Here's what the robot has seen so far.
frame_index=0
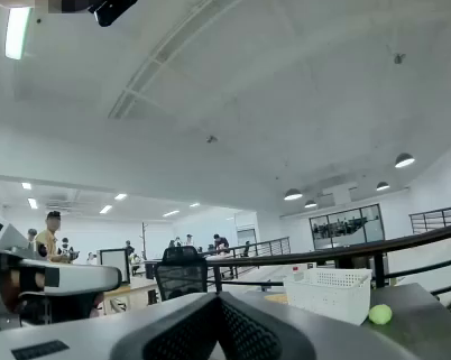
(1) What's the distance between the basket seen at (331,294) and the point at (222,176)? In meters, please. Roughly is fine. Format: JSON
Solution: {"answer_m": 4.0}
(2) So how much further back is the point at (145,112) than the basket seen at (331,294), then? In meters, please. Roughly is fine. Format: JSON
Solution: {"answer_m": 2.4}
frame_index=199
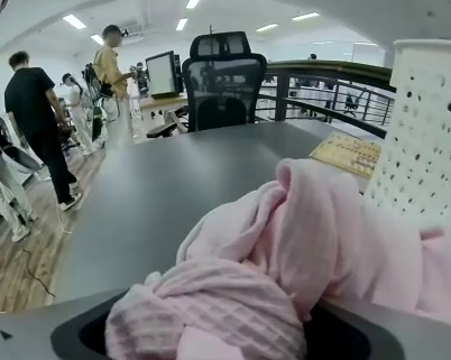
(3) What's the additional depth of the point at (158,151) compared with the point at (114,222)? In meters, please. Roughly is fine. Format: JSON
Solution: {"answer_m": 0.2}
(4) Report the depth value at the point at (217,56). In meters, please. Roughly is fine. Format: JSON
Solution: {"answer_m": 0.9}
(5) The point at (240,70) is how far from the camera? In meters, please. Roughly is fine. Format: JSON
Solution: {"answer_m": 0.9}
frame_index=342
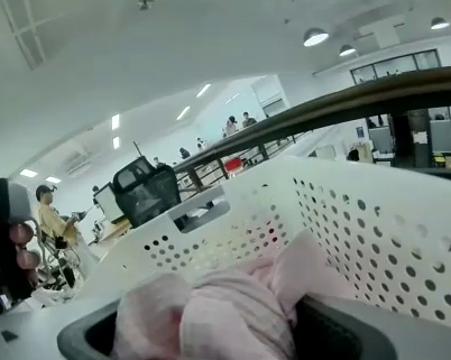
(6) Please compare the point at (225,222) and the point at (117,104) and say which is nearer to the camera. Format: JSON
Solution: {"answer": "point at (225,222)"}
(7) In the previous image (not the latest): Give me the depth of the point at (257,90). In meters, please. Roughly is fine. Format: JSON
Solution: {"answer_m": 1.0}
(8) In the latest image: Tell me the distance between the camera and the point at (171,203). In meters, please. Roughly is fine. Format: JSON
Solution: {"answer_m": 1.1}
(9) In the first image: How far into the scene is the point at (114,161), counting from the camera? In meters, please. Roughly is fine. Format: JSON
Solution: {"answer_m": 2.5}
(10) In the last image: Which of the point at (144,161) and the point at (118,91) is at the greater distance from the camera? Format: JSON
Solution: {"answer": "point at (118,91)"}
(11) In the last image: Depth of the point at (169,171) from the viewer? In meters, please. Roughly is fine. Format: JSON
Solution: {"answer_m": 1.1}
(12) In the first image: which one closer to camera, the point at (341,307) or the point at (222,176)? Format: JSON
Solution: {"answer": "point at (341,307)"}
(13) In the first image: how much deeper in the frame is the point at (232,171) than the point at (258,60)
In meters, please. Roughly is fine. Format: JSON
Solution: {"answer_m": 2.5}
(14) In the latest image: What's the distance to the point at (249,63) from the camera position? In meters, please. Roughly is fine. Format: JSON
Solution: {"answer_m": 3.6}
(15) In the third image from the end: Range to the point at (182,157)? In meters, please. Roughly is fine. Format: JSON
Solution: {"answer_m": 3.6}
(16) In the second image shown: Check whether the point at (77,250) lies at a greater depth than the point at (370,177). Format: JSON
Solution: {"answer": false}
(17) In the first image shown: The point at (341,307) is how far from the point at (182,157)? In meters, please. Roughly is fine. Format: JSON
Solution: {"answer_m": 3.5}
